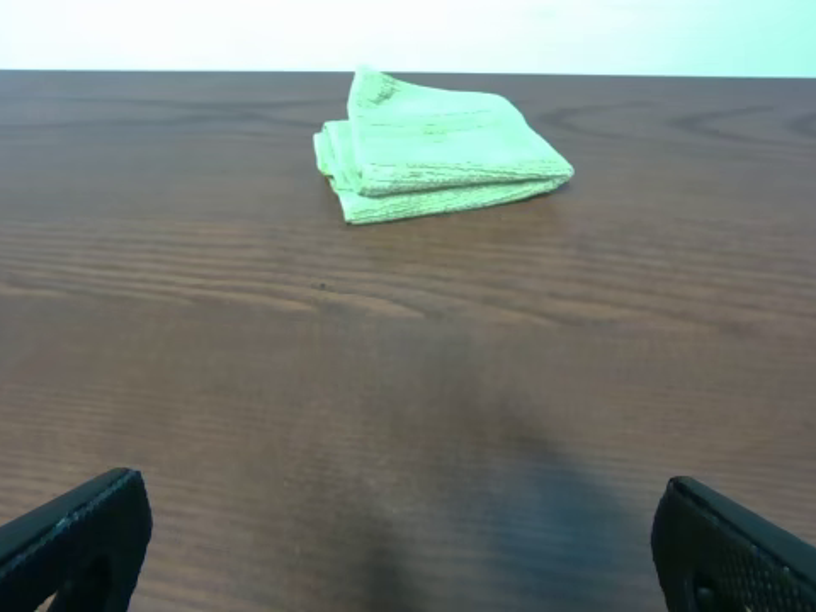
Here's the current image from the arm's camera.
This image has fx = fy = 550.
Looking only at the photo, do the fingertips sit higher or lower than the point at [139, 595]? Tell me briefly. The fingertips are higher in the photo.
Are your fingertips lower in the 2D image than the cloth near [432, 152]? Yes.
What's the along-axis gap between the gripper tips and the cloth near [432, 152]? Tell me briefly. Around 0.311 m to go.
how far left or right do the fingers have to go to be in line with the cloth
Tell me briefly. Estimate: 0.024 m right.
